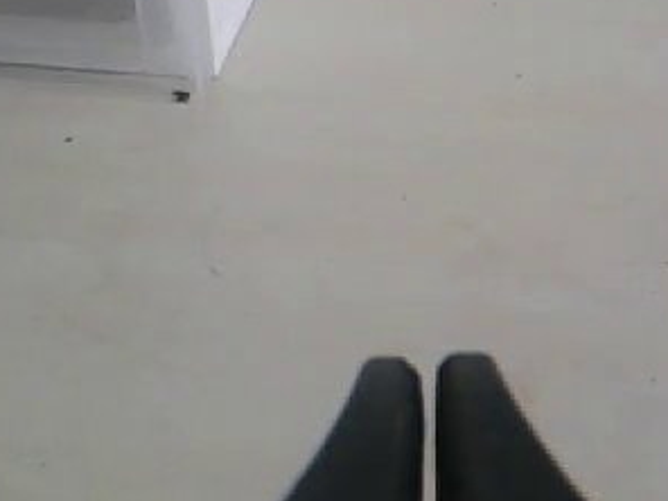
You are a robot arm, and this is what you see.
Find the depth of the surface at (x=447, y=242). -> 407 mm or so.
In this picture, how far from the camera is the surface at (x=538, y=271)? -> That's 393 mm.
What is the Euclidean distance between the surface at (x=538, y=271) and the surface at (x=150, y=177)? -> I get 157 mm.
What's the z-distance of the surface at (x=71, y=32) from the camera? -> About 487 mm from the camera.
